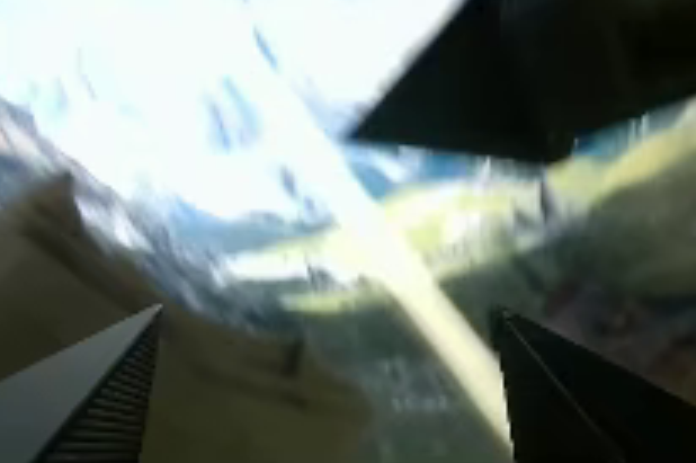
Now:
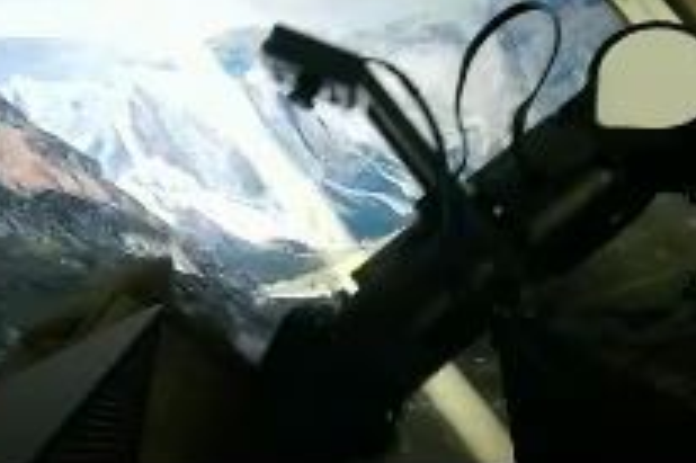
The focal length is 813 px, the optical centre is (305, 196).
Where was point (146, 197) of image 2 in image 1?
[91, 157]
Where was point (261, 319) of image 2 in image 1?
[222, 303]
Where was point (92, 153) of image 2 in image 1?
[24, 104]
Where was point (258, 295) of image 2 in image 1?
[221, 276]
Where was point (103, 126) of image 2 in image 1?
[43, 75]
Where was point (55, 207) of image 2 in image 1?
out of view
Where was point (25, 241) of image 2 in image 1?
out of view
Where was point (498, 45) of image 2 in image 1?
out of view
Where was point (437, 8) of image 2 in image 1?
out of view
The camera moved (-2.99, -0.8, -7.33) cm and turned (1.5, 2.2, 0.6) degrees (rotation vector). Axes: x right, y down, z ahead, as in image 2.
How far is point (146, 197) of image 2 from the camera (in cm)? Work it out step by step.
Match in image 1: (91, 157)
Lens distortion: small
With the camera's turn undone = (91, 157) rotated by (-1.5, -2.2, -0.6) degrees = (57, 180)
Shift in x = 57 - 146 = -89 px
Pixels from centre = 57 - 305 = -248 px
Depth = (focal length * move right - pixels from centre * move ahead) / shift = (813 * (-2.99) - (-248) * (-7.33)) / (-89) = (-2430.87 - 1817.84) / (-89) = -4248.71 / (-89) = 47.7 cm
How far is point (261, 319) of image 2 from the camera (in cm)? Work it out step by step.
Match in image 1: (222, 303)
Lens distortion: small
With the camera's turn undone = (222, 303) rotated by (-1.5, -2.2, -0.6) degrees = (191, 326)
Shift in x = 191 - 261 = -70 px
Pixels from centre = 191 - 305 = -114 px
Depth = (focal length * move right - pixels from centre * move ahead) / shift = (813 * (-2.99) - (-114) * (-7.33)) / (-70) = (-2430.87 - 835.62) / (-70) = -3266.49 / (-70) = 46.7 cm
